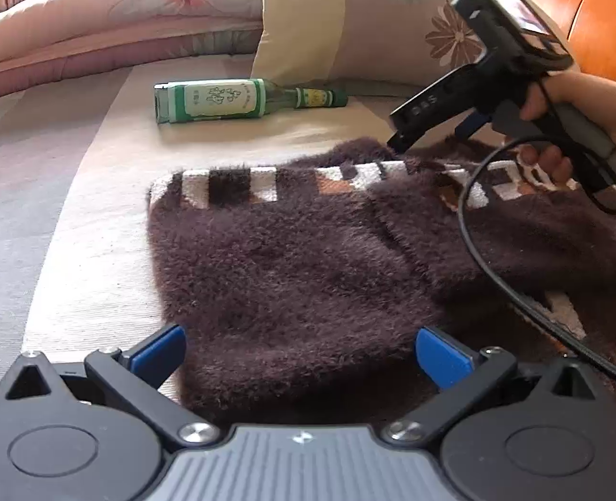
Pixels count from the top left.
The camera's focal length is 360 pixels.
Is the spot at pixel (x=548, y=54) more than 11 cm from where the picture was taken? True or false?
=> true
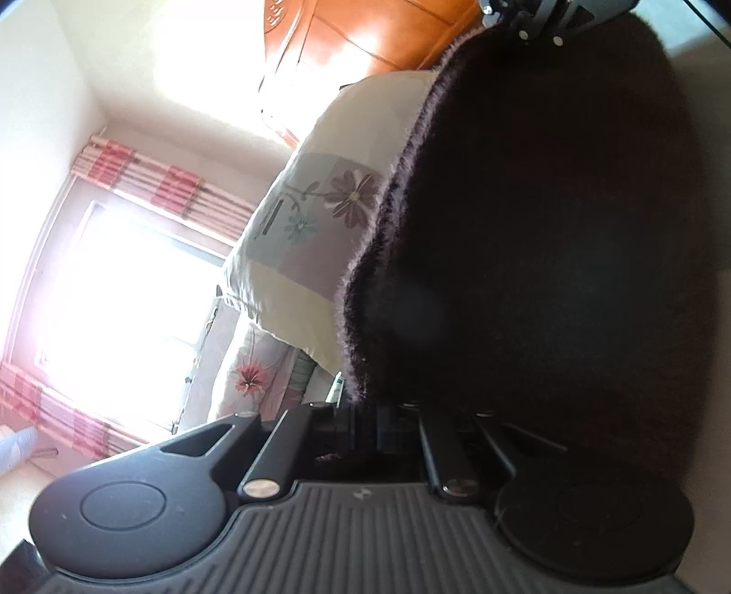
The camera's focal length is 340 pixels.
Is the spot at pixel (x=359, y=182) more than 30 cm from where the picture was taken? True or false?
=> true
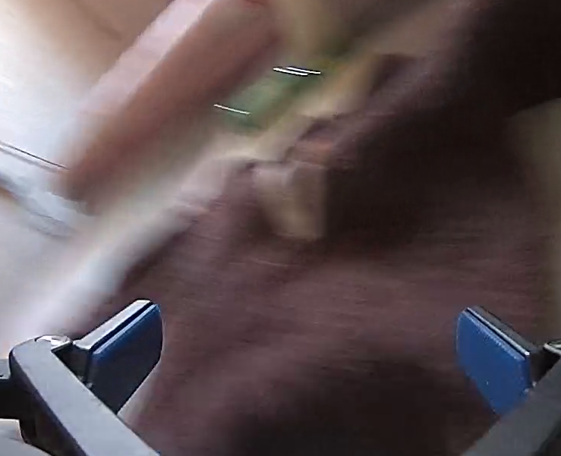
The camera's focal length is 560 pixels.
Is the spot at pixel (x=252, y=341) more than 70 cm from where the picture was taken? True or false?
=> false
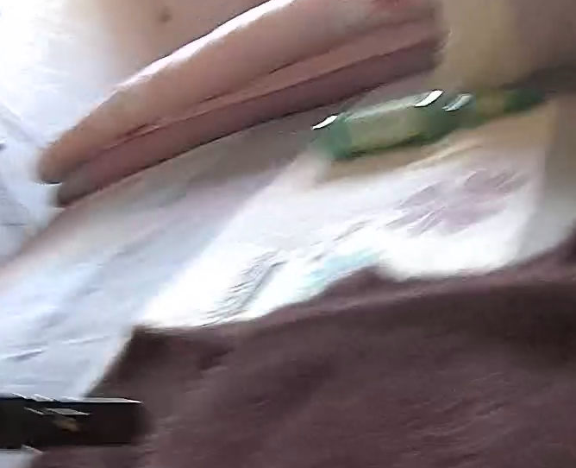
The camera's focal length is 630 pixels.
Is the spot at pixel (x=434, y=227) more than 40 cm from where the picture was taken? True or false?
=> true
